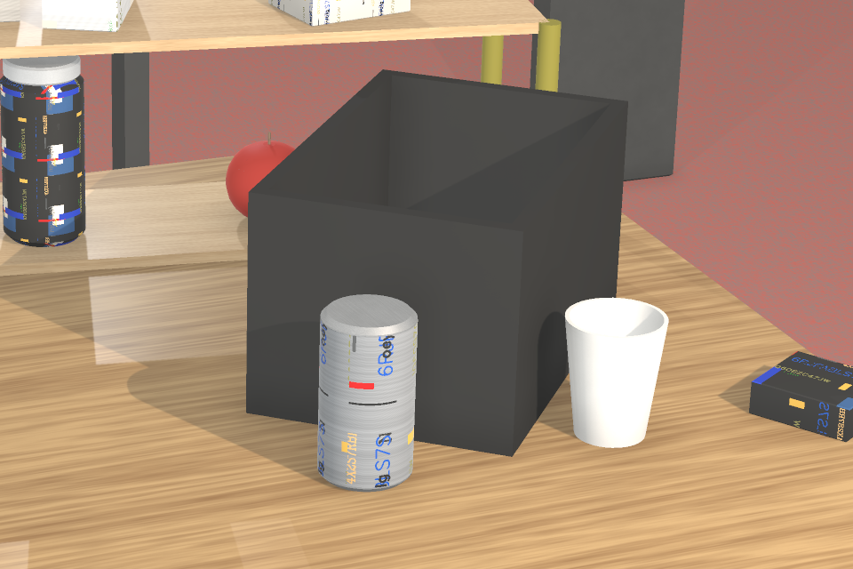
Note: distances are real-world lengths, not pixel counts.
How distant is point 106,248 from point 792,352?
0.562 metres

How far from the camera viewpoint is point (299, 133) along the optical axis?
16.880 feet

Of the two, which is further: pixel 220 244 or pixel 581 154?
pixel 220 244

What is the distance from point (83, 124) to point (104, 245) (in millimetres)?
101

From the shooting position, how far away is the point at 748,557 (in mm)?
1915

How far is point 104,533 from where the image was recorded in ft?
6.289

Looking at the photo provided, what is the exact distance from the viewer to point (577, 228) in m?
2.139

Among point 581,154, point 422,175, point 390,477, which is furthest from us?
point 422,175

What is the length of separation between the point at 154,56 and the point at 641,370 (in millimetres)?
3586

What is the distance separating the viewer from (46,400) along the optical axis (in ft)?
6.915

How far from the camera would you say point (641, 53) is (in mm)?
4890

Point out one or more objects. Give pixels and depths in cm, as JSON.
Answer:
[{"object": "can", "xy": [367, 392], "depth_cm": 195.4}, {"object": "box", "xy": [807, 396], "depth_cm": 209.4}]

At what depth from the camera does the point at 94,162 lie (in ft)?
16.321

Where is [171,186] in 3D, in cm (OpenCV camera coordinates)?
(-22.0, -8.4, 250.0)

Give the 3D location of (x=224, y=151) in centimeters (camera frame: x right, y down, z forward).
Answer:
(-35.1, -23.1, 504.6)

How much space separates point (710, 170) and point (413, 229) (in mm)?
3079

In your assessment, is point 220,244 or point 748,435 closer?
point 748,435

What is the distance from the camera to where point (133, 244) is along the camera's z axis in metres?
2.371
